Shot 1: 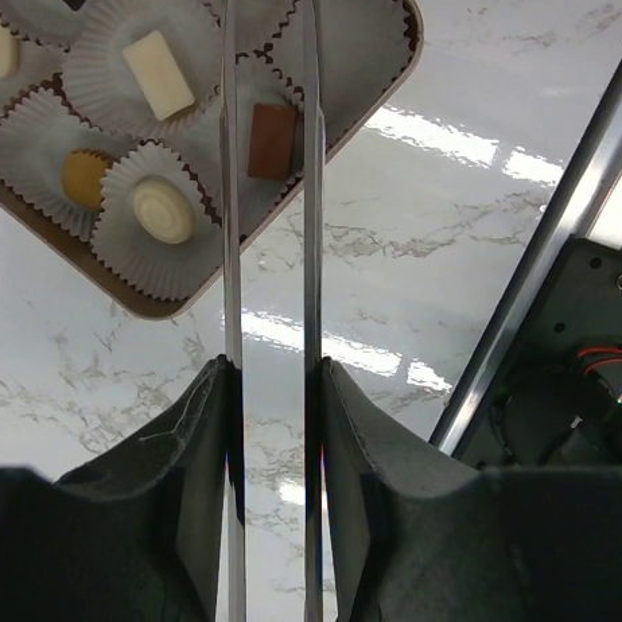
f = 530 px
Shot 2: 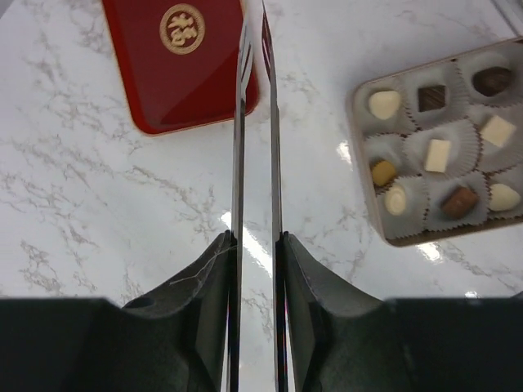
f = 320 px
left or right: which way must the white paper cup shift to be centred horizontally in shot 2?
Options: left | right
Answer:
left
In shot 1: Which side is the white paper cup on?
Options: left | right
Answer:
left
